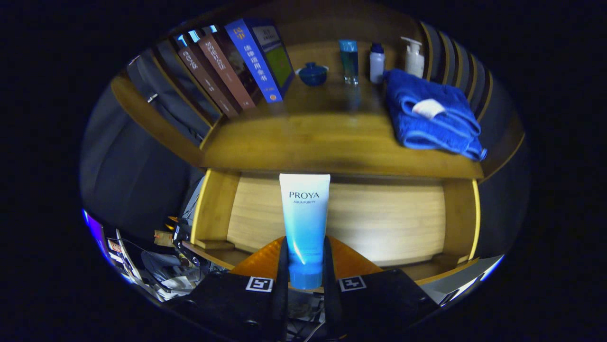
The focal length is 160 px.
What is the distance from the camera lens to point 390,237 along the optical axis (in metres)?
0.24

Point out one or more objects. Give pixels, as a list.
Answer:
- open drawer [341, 219]

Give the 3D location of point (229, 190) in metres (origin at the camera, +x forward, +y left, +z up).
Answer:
(0.319, 0.175, -0.035)

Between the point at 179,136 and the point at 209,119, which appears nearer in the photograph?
the point at 179,136

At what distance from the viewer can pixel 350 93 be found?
26.9cm

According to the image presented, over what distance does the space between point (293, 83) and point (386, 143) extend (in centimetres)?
29.0

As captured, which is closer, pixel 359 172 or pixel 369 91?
pixel 359 172

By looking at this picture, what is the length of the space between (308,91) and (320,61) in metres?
0.13

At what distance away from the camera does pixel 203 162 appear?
258 millimetres

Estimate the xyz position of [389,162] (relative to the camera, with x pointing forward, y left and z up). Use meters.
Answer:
(0.190, -0.111, 0.023)

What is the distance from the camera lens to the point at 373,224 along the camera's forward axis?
25.6cm

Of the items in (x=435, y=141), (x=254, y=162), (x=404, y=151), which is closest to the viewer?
(x=435, y=141)

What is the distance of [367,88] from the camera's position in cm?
27.0

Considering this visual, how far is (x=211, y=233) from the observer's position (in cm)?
25.2

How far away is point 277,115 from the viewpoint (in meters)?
0.28

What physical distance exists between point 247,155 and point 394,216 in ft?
0.97

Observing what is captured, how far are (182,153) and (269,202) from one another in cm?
21.2

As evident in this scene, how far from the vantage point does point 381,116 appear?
22.7 centimetres
